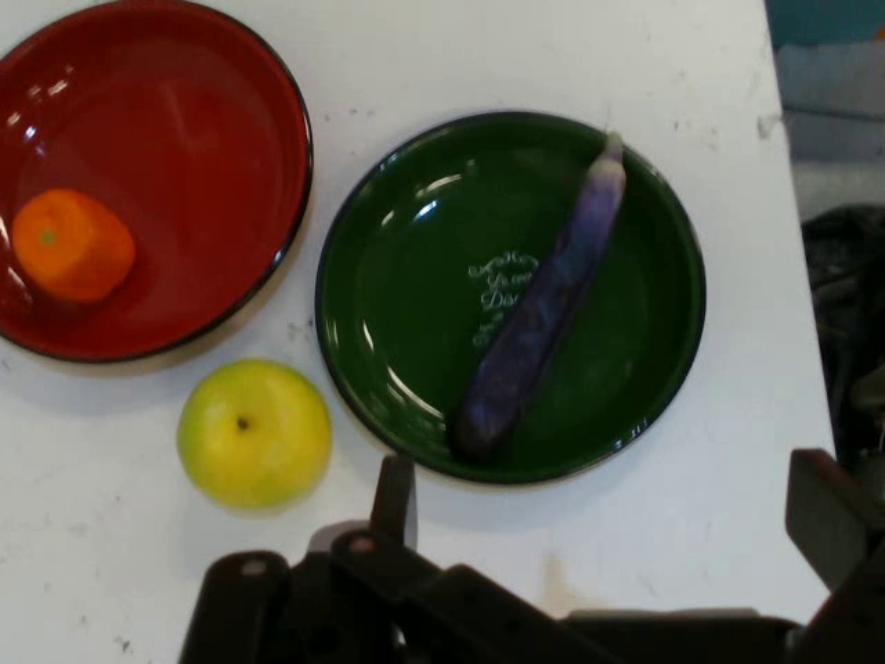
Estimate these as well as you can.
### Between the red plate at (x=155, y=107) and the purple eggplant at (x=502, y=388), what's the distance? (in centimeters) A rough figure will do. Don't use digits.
thirty-one centimetres

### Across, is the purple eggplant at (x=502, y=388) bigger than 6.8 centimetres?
no

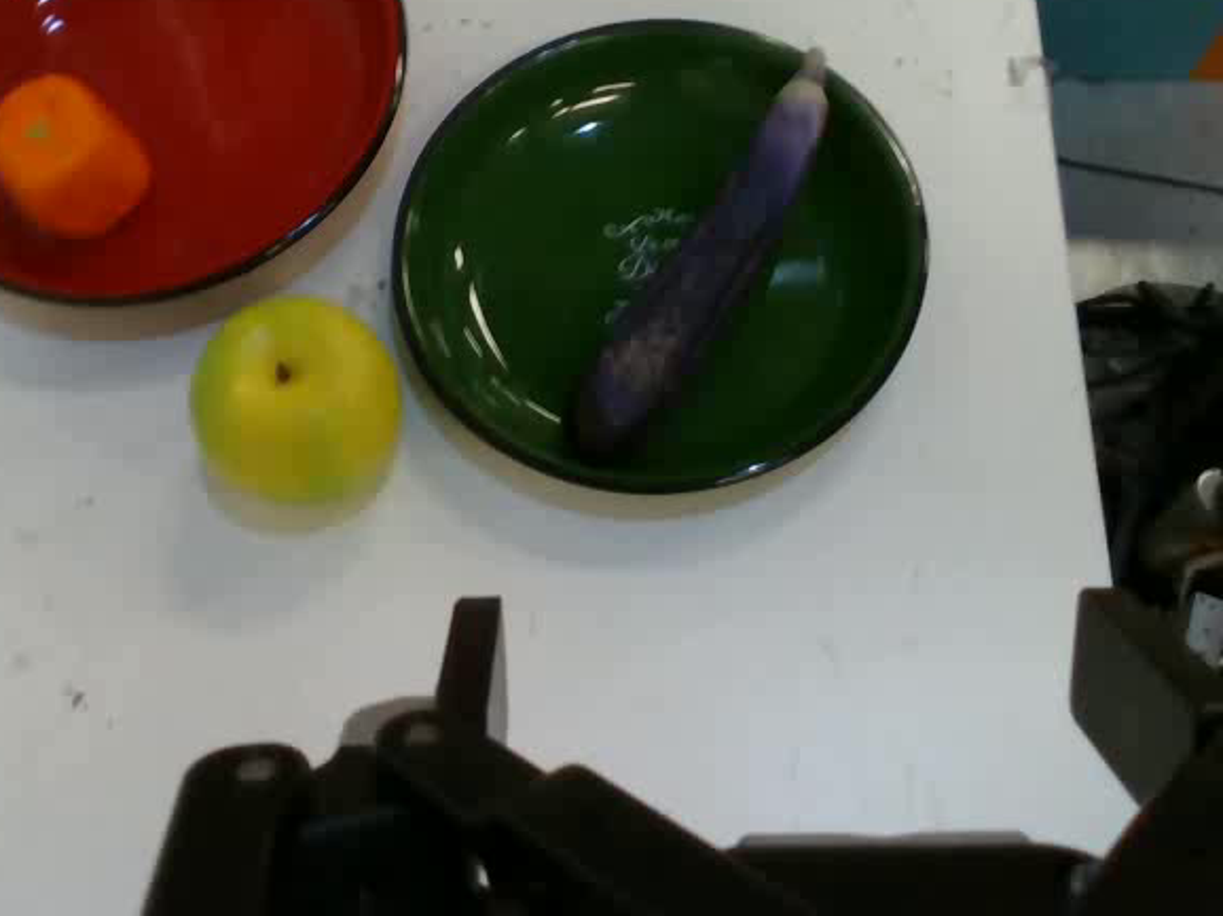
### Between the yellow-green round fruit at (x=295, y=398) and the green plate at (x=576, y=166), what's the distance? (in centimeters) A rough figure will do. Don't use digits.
nineteen centimetres

